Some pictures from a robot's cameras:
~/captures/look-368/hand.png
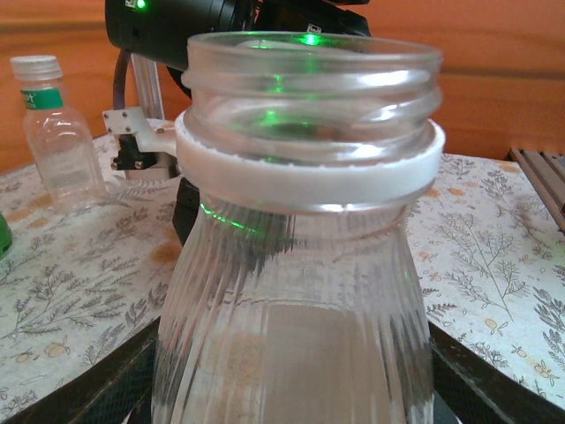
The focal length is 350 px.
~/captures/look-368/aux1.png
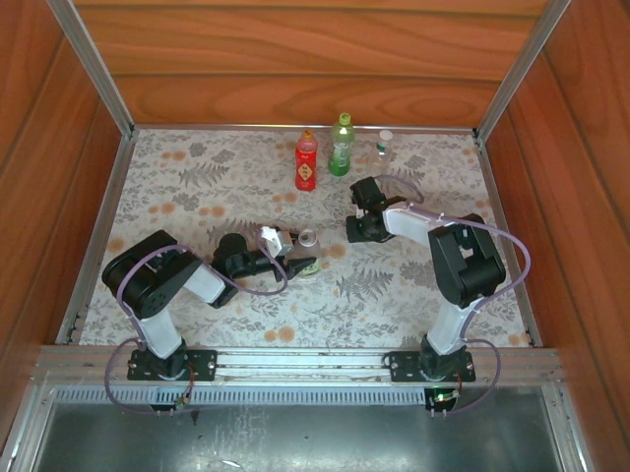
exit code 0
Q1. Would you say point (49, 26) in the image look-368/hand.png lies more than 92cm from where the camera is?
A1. no

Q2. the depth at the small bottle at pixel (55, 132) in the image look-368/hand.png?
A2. 35.4cm

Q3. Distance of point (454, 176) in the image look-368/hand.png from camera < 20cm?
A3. no

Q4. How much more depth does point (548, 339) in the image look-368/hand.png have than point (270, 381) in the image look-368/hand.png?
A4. 17.9cm

